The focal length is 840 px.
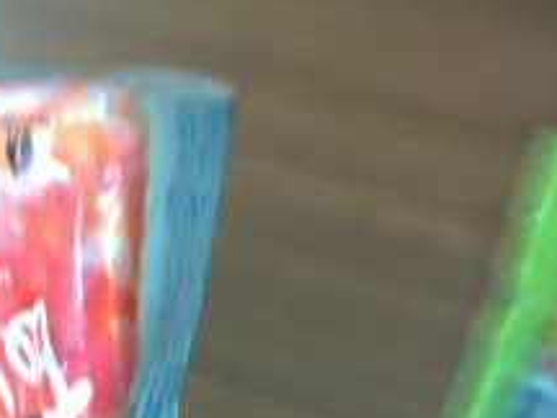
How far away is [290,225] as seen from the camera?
365 millimetres

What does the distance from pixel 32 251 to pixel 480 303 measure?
303 millimetres

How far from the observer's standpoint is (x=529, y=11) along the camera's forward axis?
0.376 m

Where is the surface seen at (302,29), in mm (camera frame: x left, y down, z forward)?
(-9, -78, 370)

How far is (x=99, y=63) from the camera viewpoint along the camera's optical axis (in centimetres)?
36.4

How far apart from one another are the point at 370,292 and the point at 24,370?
286mm

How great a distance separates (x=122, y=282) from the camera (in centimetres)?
8.4

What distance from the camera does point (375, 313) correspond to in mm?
365

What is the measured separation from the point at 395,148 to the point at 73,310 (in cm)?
29.5

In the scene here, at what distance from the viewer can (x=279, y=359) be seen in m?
0.362

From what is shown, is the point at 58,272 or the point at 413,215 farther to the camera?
the point at 413,215

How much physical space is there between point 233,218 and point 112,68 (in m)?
0.085

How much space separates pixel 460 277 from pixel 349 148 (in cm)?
6.8

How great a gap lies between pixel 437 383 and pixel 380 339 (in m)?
0.028

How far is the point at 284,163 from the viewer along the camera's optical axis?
0.367 meters

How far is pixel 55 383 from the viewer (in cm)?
8.6

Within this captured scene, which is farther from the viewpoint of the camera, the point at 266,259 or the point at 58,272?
the point at 266,259

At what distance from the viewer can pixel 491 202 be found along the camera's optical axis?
1.215 ft

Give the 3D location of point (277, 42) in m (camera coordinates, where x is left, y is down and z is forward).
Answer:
(0.002, -0.072, 0.369)

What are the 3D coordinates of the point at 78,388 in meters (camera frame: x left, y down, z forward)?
(0.020, 0.018, 0.085)

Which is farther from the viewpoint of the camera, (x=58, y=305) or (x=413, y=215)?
(x=413, y=215)
